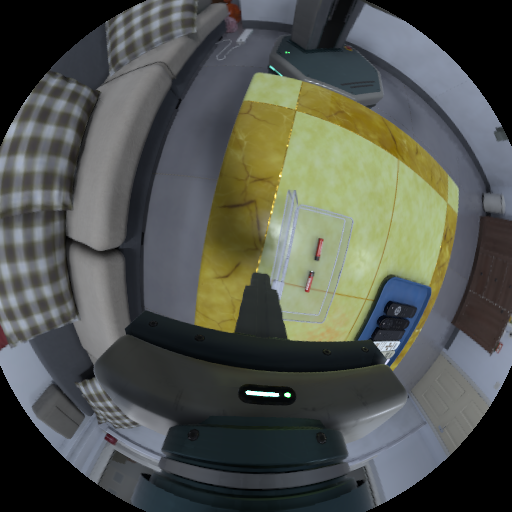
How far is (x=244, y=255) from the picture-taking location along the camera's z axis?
0.320 meters

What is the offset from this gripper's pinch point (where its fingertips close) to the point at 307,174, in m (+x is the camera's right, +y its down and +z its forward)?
(0.093, -0.186, 0.076)

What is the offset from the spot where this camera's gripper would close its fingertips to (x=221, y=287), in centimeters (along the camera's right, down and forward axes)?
(-7.5, 3.3, 13.0)

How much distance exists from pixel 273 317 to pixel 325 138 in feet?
1.129

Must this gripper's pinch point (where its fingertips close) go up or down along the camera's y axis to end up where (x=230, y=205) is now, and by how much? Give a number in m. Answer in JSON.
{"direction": "up", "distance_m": 0.126}

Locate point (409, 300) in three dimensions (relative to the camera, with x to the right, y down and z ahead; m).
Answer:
(0.451, 0.131, 0.334)

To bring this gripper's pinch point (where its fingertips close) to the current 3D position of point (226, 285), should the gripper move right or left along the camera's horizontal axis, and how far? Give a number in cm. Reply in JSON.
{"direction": "left", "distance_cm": 6.5}

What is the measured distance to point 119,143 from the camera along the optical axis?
0.337m

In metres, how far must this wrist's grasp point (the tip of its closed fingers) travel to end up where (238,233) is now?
0.134

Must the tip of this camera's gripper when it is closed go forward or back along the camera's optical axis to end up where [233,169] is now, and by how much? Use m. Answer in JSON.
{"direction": "forward", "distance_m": 0.078}

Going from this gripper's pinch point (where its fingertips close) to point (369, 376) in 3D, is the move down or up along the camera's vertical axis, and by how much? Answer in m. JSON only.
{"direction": "down", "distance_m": 0.019}

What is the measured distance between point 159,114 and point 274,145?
69.1cm

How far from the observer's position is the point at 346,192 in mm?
286

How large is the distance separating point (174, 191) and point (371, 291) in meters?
0.881

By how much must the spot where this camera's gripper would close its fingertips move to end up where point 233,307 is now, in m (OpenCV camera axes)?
(-0.053, 0.078, 0.140)

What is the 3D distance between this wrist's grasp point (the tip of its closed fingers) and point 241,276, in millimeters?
128

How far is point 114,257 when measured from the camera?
0.497 metres

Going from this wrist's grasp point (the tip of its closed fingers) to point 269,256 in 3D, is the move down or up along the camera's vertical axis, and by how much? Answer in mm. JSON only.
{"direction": "up", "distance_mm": 31}

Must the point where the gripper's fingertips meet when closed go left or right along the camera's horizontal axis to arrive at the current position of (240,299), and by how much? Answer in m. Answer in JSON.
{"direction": "left", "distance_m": 0.037}

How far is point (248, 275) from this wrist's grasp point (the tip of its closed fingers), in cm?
12.4
